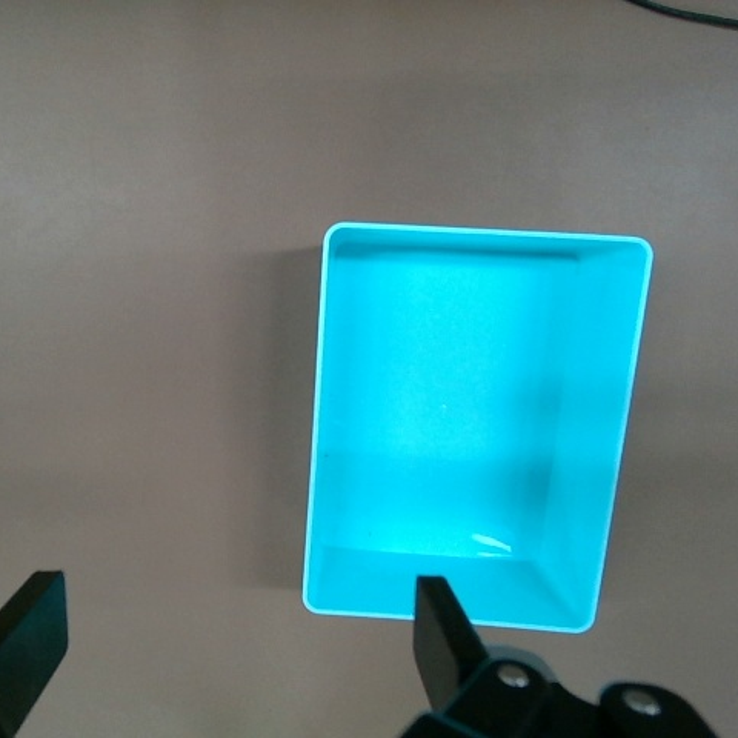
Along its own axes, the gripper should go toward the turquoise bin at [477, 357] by 7.5 in right and 1.1 in up.
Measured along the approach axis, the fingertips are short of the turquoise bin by 15.2 in.
